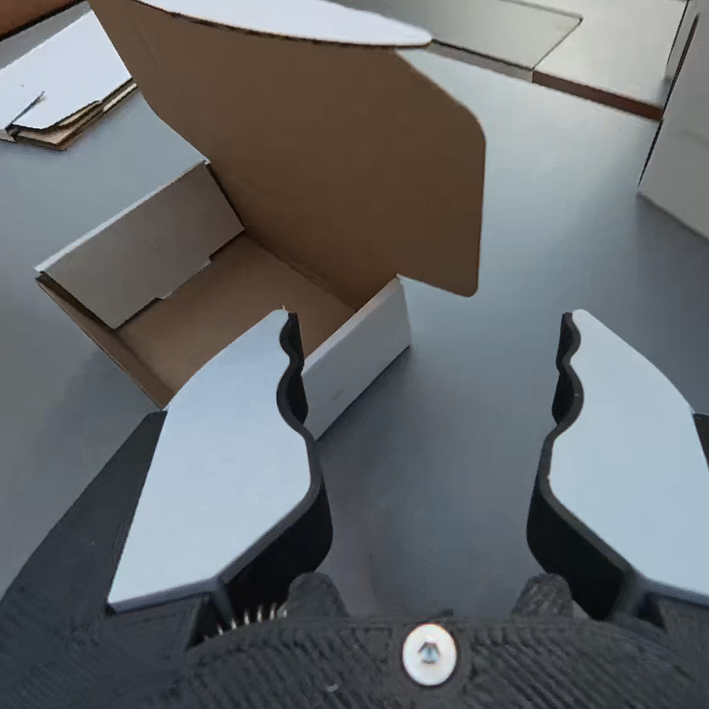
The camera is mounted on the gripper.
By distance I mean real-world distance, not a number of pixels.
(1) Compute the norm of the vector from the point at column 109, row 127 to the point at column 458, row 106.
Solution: 409 mm.
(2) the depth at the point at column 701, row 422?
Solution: 76 mm.
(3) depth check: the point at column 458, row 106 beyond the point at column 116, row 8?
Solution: No.
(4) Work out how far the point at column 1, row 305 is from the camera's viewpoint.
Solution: 332 mm.
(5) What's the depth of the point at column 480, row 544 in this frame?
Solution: 192 mm.
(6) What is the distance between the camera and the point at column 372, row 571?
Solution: 198 mm.
